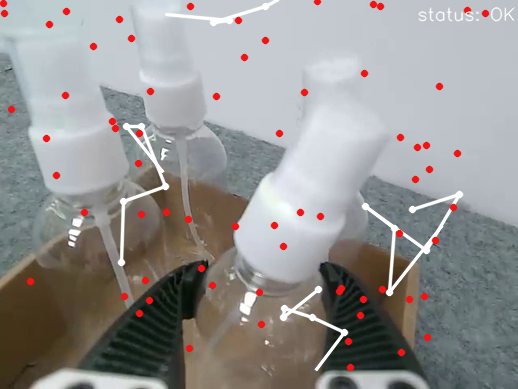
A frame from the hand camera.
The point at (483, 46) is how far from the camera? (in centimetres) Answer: 29.1 cm
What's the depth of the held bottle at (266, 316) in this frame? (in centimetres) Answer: 10.3 cm
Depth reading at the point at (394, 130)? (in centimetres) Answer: 36.3 cm
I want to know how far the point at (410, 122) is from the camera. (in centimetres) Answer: 35.2 cm
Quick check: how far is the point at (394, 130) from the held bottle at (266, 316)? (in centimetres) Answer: 30.7 cm
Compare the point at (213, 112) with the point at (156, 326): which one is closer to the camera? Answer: The point at (156, 326)
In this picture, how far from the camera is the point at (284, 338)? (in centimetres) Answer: 10.4 cm
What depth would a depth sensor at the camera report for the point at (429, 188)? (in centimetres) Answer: 37.8 cm
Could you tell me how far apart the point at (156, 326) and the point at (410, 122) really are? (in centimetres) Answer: 32.6 cm
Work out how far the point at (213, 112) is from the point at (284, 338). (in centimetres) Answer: 36.5 cm
